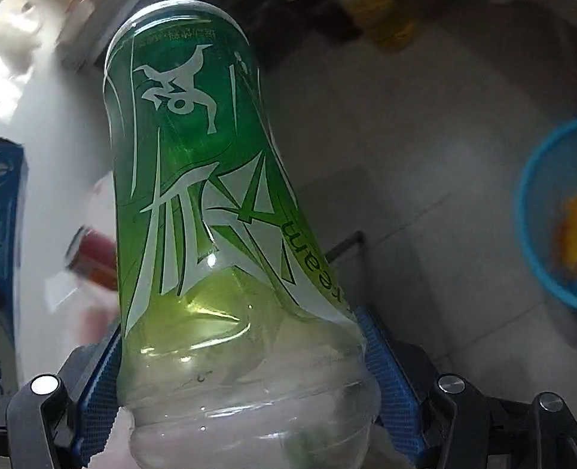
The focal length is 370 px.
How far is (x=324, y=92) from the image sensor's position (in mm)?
1029

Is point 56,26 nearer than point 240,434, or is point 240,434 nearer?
point 240,434

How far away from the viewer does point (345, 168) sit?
0.837m

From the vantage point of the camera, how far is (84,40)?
1017 mm

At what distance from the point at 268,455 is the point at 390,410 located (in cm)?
3.3

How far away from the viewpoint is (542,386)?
377 mm

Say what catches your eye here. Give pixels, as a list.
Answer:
- empty green plastic bottle (194, 198)

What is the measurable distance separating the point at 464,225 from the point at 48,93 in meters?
1.174

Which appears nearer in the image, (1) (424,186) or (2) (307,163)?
(1) (424,186)

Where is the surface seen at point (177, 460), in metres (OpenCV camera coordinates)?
(-0.025, 0.055, 0.073)

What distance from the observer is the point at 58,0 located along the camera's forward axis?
37.56 inches

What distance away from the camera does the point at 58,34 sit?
3.259 ft

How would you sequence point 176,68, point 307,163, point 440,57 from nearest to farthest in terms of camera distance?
point 176,68, point 440,57, point 307,163

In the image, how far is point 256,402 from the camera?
0.078 metres

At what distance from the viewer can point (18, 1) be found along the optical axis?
83.6 cm

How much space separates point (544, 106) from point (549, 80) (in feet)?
0.212

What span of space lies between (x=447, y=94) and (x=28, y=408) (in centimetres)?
82.2

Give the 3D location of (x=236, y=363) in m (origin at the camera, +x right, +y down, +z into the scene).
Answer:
(-0.012, 0.030, 0.081)
